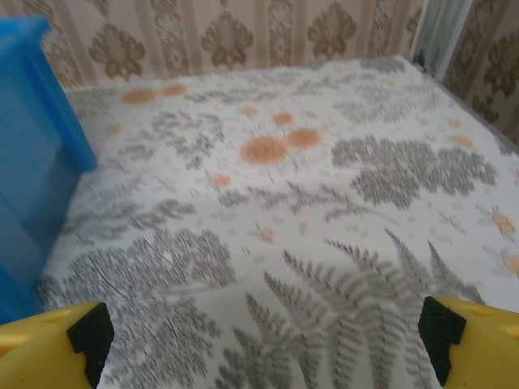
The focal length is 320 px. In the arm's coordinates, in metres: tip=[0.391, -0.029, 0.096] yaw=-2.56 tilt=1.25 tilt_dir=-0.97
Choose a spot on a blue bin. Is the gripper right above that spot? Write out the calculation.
Blue bin: pixel (45, 151)
Going straight down, the gripper lands: below the image
Gap right in the image ≈ -0.149 m
Gap up in the image ≈ 0.134 m
Image right, in the arm's axes = (cos(yaw), sin(yaw)) = (cos(-2.56), sin(-2.56)) = (-0.836, -0.549)
Image up, in the arm's axes = (-sin(yaw), cos(yaw)) = (0.549, -0.836)
Move = gap right * image right + gap up * image up = -0.149 * (-0.836, -0.549) + 0.134 * (0.549, -0.836) = (0.198, -0.030) m
Goal = tip + move = (0.391, -0.029) + (0.198, -0.030) = (0.589, -0.059) m
Distance to move = sqrt(0.198^2 + (-0.030)^2) = 0.200 m
Lined up (within 0.02 m)? 0.200 >= 0.02, so no
